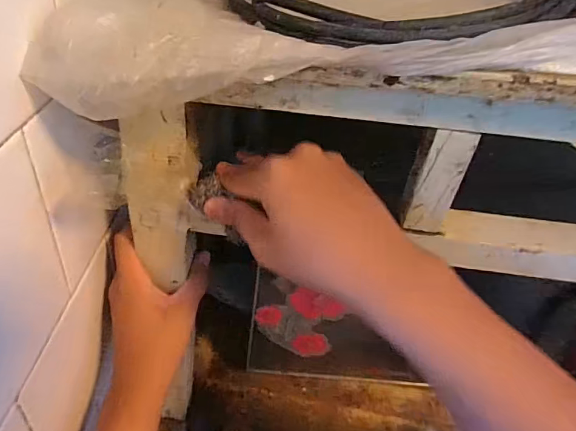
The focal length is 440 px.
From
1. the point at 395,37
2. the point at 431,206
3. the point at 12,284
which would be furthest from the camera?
the point at 431,206

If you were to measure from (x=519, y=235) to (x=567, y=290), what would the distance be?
19.7 cm

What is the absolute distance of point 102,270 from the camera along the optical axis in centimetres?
38.6

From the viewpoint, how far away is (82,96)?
0.728 feet

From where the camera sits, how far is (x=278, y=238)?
261 millimetres

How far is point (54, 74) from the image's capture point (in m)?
0.221

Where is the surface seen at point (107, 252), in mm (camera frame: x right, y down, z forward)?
(-167, 34, 391)

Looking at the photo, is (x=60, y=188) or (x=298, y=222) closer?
(x=298, y=222)

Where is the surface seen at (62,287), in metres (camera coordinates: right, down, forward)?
(-0.167, 0.053, 0.313)

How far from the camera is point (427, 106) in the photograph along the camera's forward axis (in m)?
0.268

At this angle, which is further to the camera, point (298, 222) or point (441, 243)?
point (441, 243)

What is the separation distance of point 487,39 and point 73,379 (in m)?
0.385

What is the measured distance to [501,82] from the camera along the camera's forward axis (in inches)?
9.36

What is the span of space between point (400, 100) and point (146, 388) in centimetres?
29.7

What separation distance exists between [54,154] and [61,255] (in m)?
0.077

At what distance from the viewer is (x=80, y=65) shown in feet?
0.723

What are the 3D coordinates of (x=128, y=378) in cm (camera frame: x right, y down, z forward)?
(-13.2, 13.3, 36.1)

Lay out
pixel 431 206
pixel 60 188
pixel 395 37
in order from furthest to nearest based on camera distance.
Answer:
1. pixel 431 206
2. pixel 60 188
3. pixel 395 37

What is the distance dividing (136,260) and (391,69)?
0.257 m

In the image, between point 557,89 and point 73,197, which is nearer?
point 557,89

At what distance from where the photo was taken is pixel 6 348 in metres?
0.251

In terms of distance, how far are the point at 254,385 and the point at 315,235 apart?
425 mm

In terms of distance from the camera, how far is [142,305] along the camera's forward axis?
0.368m
